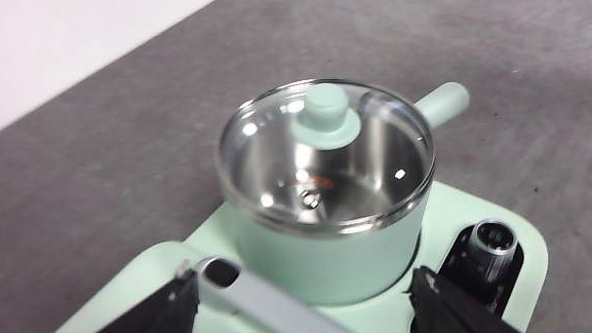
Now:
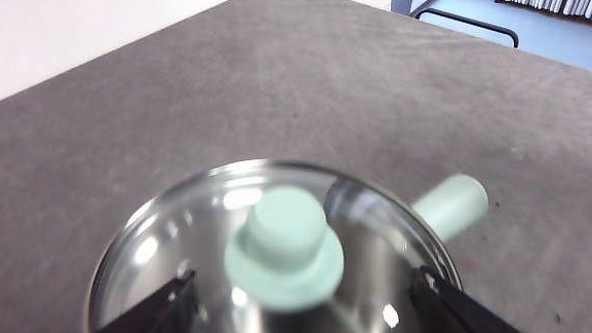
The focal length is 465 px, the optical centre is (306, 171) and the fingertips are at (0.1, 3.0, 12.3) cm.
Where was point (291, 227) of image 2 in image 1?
[329, 102]
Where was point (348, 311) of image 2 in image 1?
[363, 176]
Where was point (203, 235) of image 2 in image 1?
[275, 126]
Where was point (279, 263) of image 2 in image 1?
[323, 124]
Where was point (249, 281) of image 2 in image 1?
[306, 137]
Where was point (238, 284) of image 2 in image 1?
[300, 140]
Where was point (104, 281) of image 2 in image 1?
[227, 139]
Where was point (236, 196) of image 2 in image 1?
[295, 105]
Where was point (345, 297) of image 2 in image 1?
[362, 169]
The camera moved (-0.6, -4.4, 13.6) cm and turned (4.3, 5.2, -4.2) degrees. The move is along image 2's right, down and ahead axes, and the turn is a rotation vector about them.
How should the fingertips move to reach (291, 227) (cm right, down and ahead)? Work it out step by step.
Match in image 1: (329, 102)
Lens distortion: small
Without the rotation = (329, 102) rotated by (-4.3, -5.2, 4.2) degrees = (290, 138)
Disparity in y = 138 - 227 = -89 px
Pixels from centre = 138 - 171 = -33 px
Depth = (focal length * move down - pixels from centre * move ahead) / disparity = (465 * (-4.4) - (-33) * 13.6) / (-89) = (-2046 - (-448.8)) / (-89) = -1597.2 / (-89) = 17.9 cm
Right of the camera = (x - centre x) * depth / focal length = (291 - 306) * 17.9 / 465 = -0.6 cm
Down from the camera = (y - centre y) * depth / focal length = (227 - 171) * 17.9 / 465 = 2.2 cm
Offset = (right, down, depth) - fingertips = (-0.6, 2.2, 17.9) - (0.1, 3.0, 12.3) = (-0.7, -0.8, 5.6) cm
Is that point where the fingertips would close? no
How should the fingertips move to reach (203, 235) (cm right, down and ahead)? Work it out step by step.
Match in image 1: (275, 126)
Lens distortion: small
Without the rotation = (275, 126) rotated by (-4.3, -5.2, 4.2) degrees = (235, 157)
Disparity in y = 157 - 235 = -78 px
Pixels from centre = 157 - 171 = -14 px
Depth = (focal length * move down - pixels from centre * move ahead) / disparity = (465 * (-4.4) - (-14) * 13.6) / (-78) = (-2046 - (-190.4)) / (-78) = -1855.6 / (-78) = 23.8 cm
Right of the camera = (x - centre x) * depth / focal length = (203 - 306) * 23.8 / 465 = -5.3 cm
Down from the camera = (y - centre y) * depth / focal length = (235 - 171) * 23.8 / 465 = 3.3 cm
Offset = (right, down, depth) - fingertips = (-5.3, 3.3, 23.8) - (0.1, 3.0, 12.3) = (-5.4, 0.3, 11.5) cm
Is that point where the fingertips would close? no
